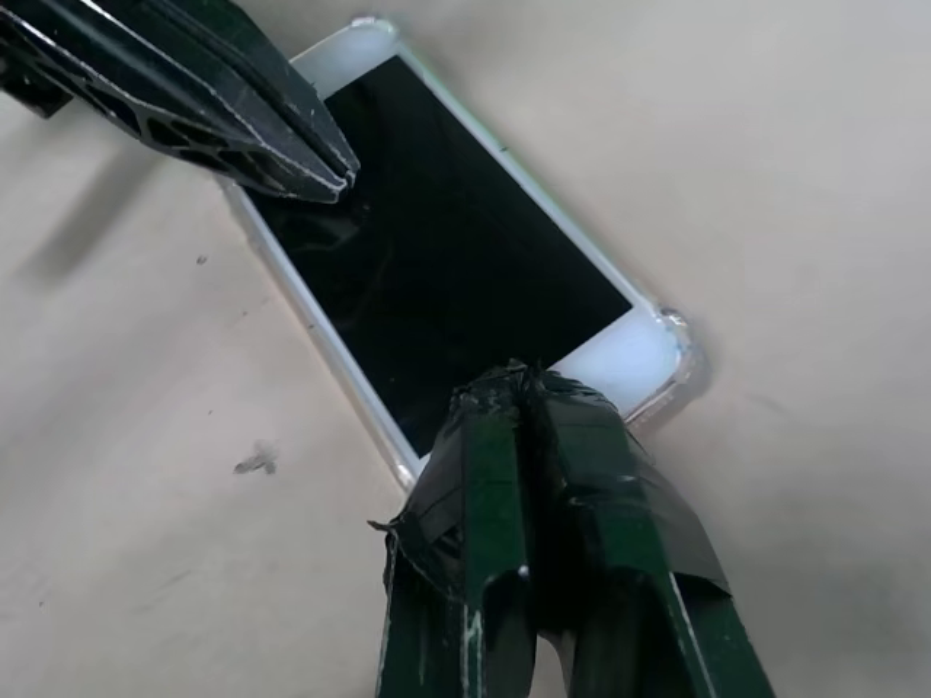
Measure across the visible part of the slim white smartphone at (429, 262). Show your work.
Real span ~ 5.0 cm
Edge pixels: (313, 335), (544, 192)
Span in pixels = sqrt((544 - 313)**2 + (335 - 192)**2) = 272 px
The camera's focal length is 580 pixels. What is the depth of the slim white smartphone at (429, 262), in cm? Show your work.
Depth = focal length * real span / span in pixels = 580 * 5.0 / 272 = 10.7 cm
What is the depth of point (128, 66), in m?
0.09
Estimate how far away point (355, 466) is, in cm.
9.7
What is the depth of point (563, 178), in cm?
10.8
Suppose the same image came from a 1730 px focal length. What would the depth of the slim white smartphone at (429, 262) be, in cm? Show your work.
Depth = focal length * real span / span in pixels = 1730 * 5.0 / 272 = 31.8 cm
